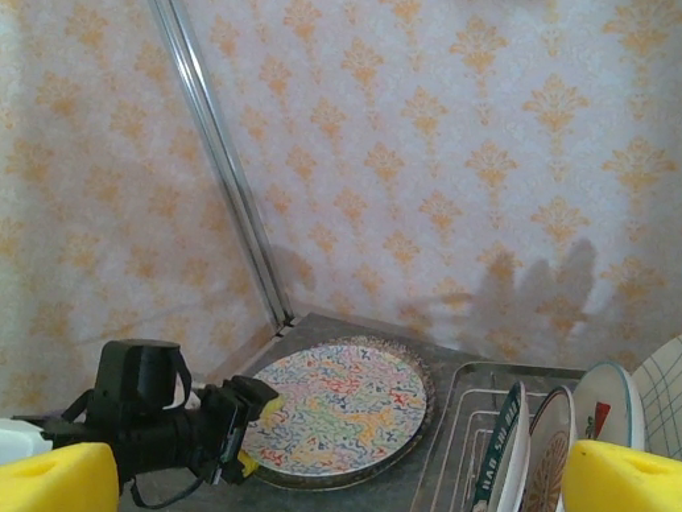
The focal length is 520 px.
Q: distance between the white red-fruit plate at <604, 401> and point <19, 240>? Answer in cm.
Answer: 64.8cm
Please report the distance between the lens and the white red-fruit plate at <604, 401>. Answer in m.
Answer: 0.413m
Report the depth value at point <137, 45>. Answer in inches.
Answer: 27.6in
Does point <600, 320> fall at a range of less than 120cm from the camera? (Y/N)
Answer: Y
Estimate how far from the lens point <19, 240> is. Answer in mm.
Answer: 614mm
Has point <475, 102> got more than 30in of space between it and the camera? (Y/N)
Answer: N
